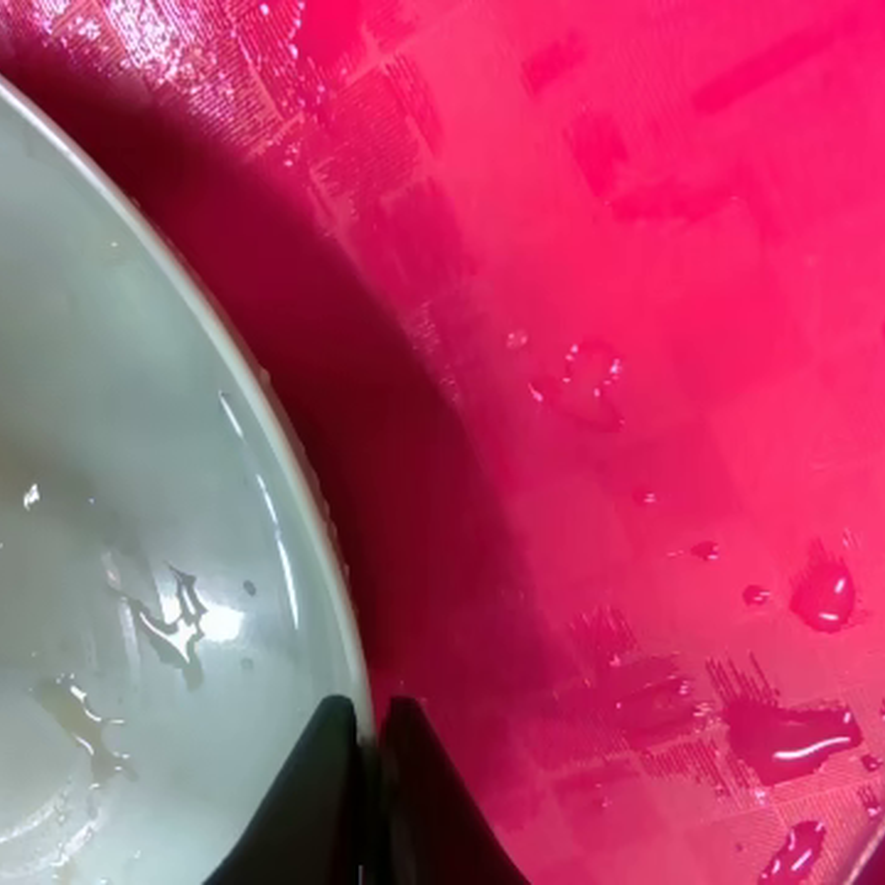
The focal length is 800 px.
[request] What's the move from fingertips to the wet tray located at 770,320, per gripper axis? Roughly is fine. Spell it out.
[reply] Forty-two millimetres right, forty-eight millimetres up, eight millimetres forward
